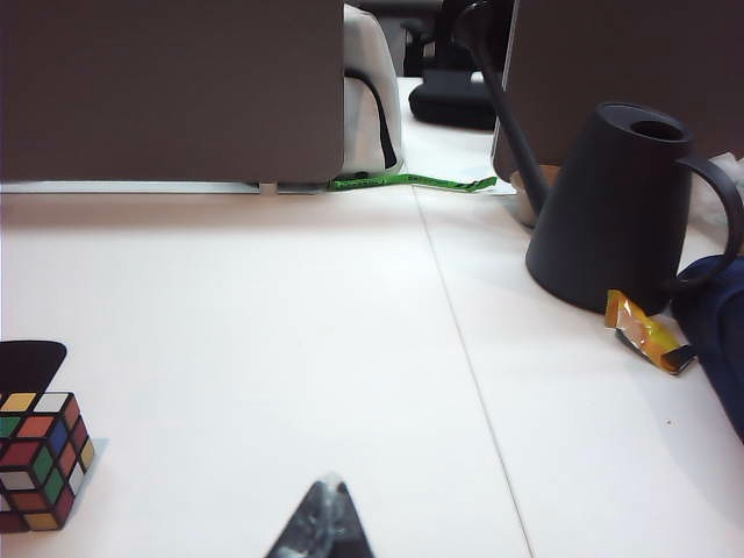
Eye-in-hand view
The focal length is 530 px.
Operator: Lateral shift needed to align the end effector with the cube? A rough figure will do.
Robot: 18 cm to the left
Operator: Forward distance along the tool axis, fingertips to the cube? A rough figure will do.
Robot: 14 cm
